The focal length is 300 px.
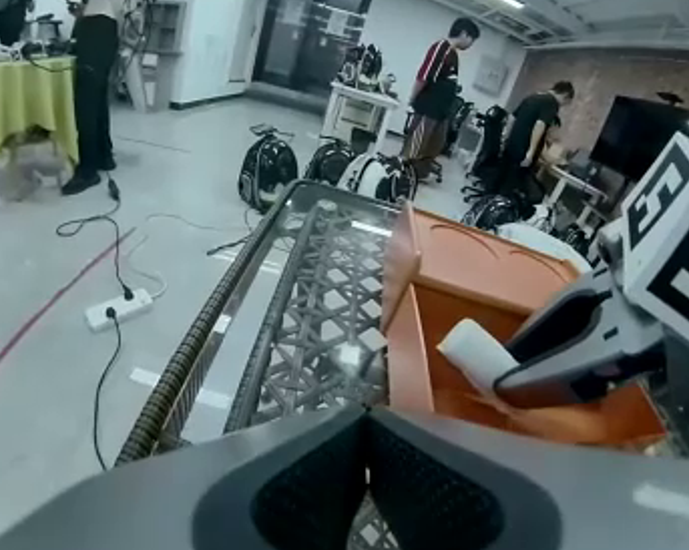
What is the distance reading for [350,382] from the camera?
0.244 metres

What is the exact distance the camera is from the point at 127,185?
156.7 cm

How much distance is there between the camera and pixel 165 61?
2725 mm

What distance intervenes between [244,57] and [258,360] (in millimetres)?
5671

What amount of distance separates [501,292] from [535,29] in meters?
5.464

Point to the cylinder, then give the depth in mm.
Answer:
(477, 346), 210 mm

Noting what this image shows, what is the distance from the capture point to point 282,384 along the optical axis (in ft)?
0.734

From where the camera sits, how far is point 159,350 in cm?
88.3

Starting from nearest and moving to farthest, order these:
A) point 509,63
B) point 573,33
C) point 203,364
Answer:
point 203,364
point 573,33
point 509,63

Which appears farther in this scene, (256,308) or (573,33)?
(573,33)

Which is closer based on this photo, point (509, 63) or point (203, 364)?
point (203, 364)

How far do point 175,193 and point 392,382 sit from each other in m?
1.843

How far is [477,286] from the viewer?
0.248 m

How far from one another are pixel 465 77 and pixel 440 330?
5559 millimetres

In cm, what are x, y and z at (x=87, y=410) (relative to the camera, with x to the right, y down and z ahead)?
(-70.1, 38.0, 65.9)

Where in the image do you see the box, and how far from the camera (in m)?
(503, 300), 0.243 m

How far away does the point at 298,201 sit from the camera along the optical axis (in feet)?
1.508

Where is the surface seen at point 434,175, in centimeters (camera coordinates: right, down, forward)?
(111.2, -122.2, 351.2)

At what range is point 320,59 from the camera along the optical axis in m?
4.243
